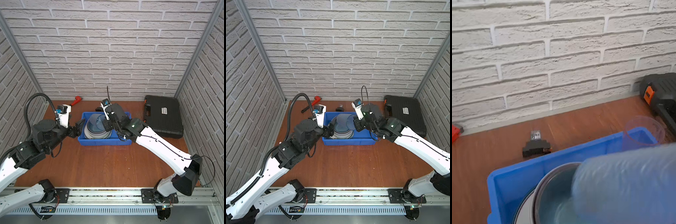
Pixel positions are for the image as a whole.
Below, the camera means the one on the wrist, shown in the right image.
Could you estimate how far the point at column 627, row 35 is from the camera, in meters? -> 0.679
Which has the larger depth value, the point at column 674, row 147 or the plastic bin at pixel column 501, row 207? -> plastic bin at pixel column 501, row 207
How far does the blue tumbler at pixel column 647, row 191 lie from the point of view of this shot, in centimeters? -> 16.5
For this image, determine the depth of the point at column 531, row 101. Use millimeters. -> 700
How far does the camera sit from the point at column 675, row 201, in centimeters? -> 14.7
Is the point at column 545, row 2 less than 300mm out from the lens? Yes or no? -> No
